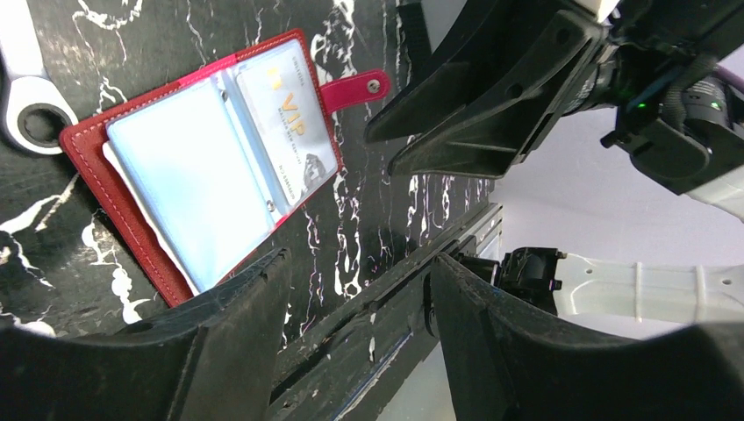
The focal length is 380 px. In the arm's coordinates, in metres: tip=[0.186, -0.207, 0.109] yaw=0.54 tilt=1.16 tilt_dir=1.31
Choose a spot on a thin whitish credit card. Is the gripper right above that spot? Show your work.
Thin whitish credit card: at (275, 81)
Where the gripper would land: (209, 232)
Gap right in the image ≈ 0.052 m
Gap up in the image ≈ 0.082 m
Image right, in the arm's axes = (cos(yaw), sin(yaw)) = (cos(0.54), sin(0.54)) = (0.858, 0.514)
Image up, in the arm's axes = (-sin(yaw), cos(yaw)) = (-0.514, 0.858)
Move = gap right · image right + gap up · image up = 0.052 · (0.858, 0.514) + 0.082 · (-0.514, 0.858) = (0.002, 0.097) m
Target = tip + move = (0.186, -0.207) + (0.002, 0.097) = (0.188, -0.110) m
Distance to move = √(0.002² + 0.097²) = 0.097 m
Lined up (within 0.02 m)? 0.097 ≥ 0.02, so no
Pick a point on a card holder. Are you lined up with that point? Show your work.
Card holder: at (197, 173)
Where the gripper would land: (209, 232)
Gap right in the image ≈ -0.004 m
Gap up in the image ≈ 0.030 m
Image right, in the arm's axes = (cos(yaw), sin(yaw)) = (cos(0.54), sin(0.54)) = (0.858, 0.514)
Image up, in the arm's axes = (-sin(yaw), cos(yaw)) = (-0.514, 0.858)
Move = gap right · image right + gap up · image up = -0.004 · (0.858, 0.514) + 0.030 · (-0.514, 0.858) = (-0.019, 0.024) m
Target = tip + move = (0.186, -0.207) + (-0.019, 0.024) = (0.167, -0.183) m
Distance to move = √((-0.019)² + 0.024²) = 0.031 m
Lined up (within 0.02 m)? 0.031 ≥ 0.02, so no
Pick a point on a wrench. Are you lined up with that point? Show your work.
Wrench: at (32, 101)
Where the gripper would land: (209, 232)
Gap right in the image ≈ -0.065 m
Gap up in the image ≈ 0.060 m
Image right, in the arm's axes = (cos(yaw), sin(yaw)) = (cos(0.54), sin(0.54)) = (0.858, 0.514)
Image up, in the arm's axes = (-sin(yaw), cos(yaw)) = (-0.514, 0.858)
Move = gap right · image right + gap up · image up = -0.065 · (0.858, 0.514) + 0.060 · (-0.514, 0.858) = (-0.087, 0.018) m
Target = tip + move = (0.186, -0.207) + (-0.087, 0.018) = (0.099, -0.189) m
Distance to move = √((-0.087)² + 0.018²) = 0.089 m
Lined up (within 0.02 m)? 0.089 ≥ 0.02, so no
